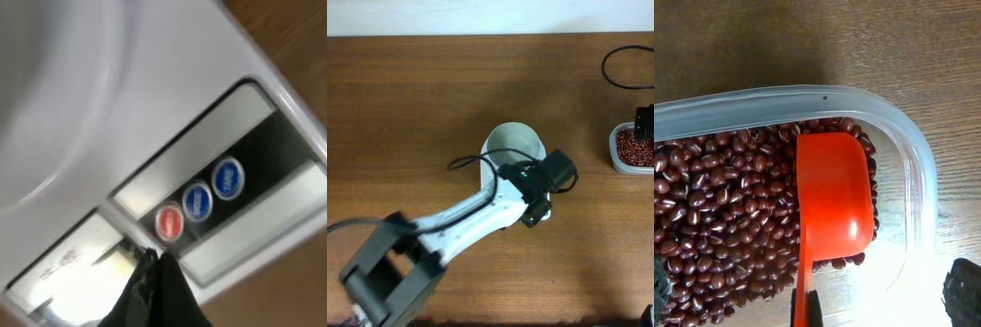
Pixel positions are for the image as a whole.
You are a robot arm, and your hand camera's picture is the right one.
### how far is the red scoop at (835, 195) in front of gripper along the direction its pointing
Along the tool axis, the red scoop at (835, 195) sits beyond the tool tip by 1.4in.

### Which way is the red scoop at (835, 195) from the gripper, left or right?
With the gripper as reference, the red scoop at (835, 195) sits to the right.

